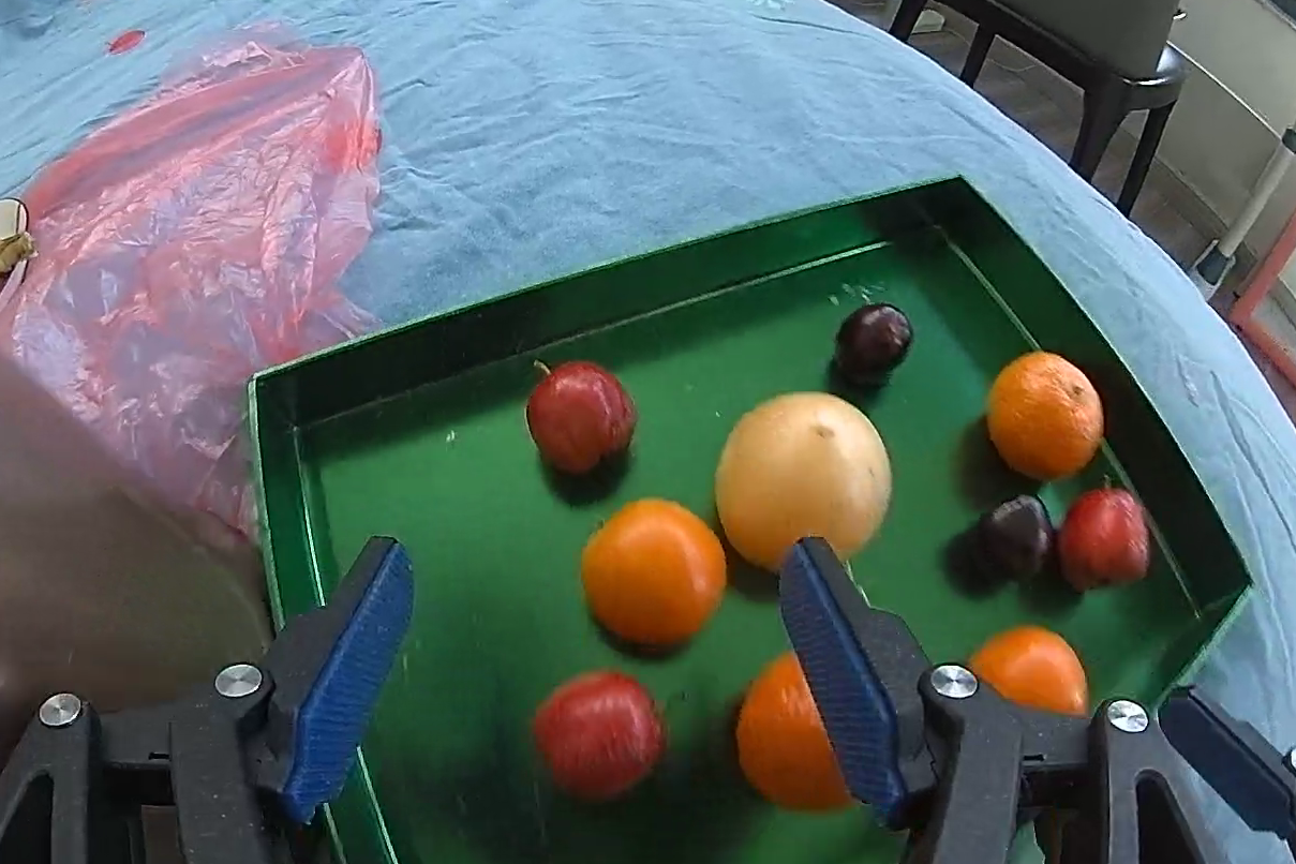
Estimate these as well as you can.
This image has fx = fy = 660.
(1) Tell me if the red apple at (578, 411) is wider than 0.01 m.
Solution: Yes
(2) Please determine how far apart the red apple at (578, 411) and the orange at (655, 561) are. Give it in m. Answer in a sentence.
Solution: The distance is about 0.054 m.
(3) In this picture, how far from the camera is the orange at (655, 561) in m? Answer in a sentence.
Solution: It's about 0.162 m away.
